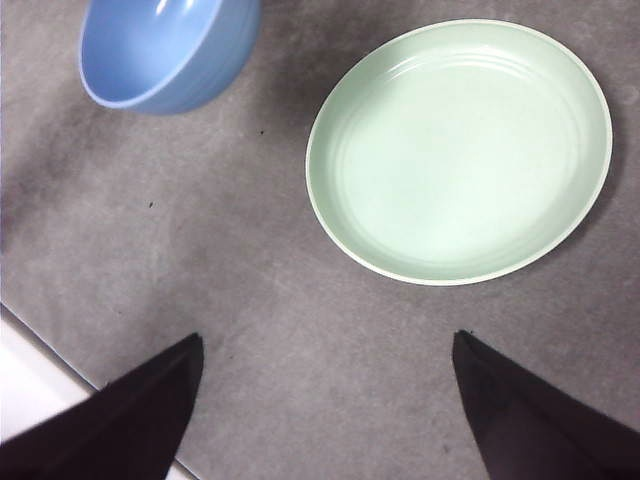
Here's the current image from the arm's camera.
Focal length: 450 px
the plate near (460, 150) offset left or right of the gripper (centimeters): 9.5 right
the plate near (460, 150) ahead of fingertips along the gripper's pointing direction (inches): 8.8
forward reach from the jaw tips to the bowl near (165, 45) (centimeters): 26.9
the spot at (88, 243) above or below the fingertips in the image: above
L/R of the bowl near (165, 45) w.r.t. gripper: left
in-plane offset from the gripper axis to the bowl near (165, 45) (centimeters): 12.3 left, then 8.4 up
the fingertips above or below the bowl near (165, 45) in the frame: below
